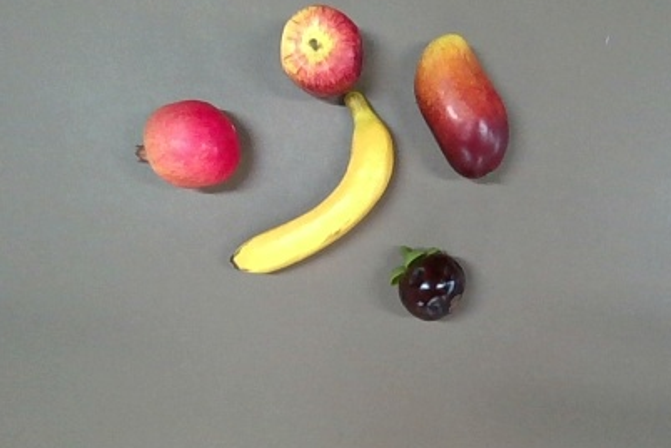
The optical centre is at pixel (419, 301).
Relative to the camera, where is the red-and-yellow mango? Axes are x right, y down, z forward; units are millimeters.
(36, -160, 532)
Hey, could you tell me where the yellow banana sits relative to the gripper camera? Give me x, y, z in millimeters, with the axes defined as x right, y down, z forward.
(-84, -79, 566)
Give the red apple's coordinates in the camera frame, in millimeters, with axes x right, y down, z forward.
(-78, -204, 524)
